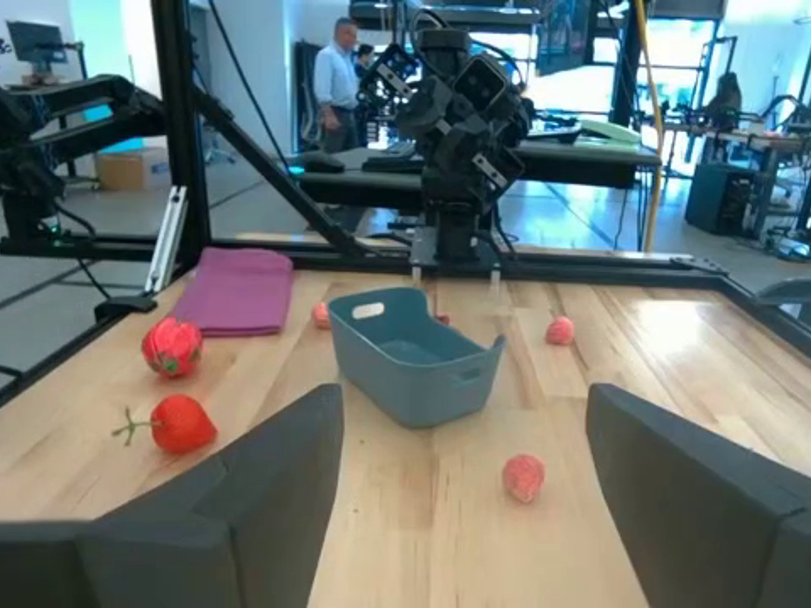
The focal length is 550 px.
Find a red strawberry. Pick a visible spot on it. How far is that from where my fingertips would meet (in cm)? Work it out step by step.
Where the fingertips would meet: at (475, 402), depth ≈ 10.9 cm
Red strawberry: at (183, 429), depth ≈ 36.7 cm
Forward = object depth − fingertip depth = 36.7 − 10.9 = 25.8 cm
Right of the fingertips ≈ -17.1 cm
Down from the fingertips ≈ 6.3 cm
Straight-line distance = √(forward² + right² + down²) = √(25.8² + (-17.1)² + 6.3²) = 31.6 cm
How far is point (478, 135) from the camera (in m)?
0.55
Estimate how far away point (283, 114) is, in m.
5.30
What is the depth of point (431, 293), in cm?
69.8
